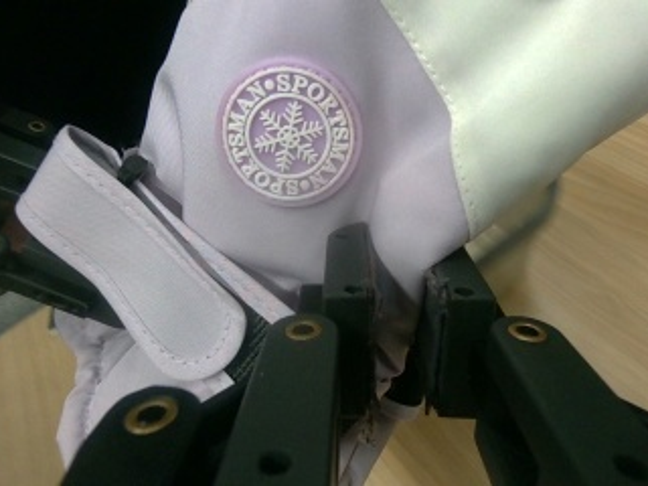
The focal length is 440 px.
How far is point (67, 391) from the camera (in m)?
0.336
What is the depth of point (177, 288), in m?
0.087
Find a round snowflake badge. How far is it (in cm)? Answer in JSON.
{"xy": [288, 122], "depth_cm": 7.9}
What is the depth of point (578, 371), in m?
0.062
